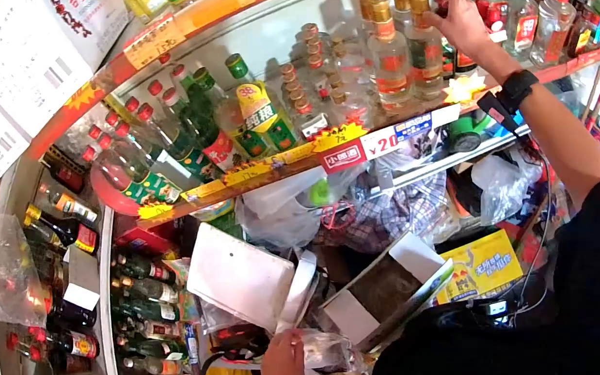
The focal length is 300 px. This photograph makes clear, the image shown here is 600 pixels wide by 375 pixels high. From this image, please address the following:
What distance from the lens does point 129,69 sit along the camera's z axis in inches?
14.32

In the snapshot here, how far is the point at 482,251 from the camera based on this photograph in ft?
3.99

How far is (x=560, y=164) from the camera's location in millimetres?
267

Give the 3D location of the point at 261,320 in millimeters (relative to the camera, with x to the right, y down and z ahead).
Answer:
(-133, 420, 875)

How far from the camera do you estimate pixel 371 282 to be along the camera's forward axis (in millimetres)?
843

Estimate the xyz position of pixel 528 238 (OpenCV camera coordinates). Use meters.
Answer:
(1.092, 0.283, 1.128)

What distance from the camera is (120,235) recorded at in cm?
107.0

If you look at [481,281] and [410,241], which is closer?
[410,241]

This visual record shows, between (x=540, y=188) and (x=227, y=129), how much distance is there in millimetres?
1178

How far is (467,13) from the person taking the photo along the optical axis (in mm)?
331

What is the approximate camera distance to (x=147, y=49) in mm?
341

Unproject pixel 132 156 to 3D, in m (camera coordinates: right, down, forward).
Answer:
(-0.359, -0.056, 0.559)

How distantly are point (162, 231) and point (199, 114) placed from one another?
818 millimetres

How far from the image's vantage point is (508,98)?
315 mm

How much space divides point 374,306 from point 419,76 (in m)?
0.63

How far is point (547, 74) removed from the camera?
0.53m

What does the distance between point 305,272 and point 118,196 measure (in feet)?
2.44

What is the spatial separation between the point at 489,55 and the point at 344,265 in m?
0.90

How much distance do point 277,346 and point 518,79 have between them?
58.0 cm
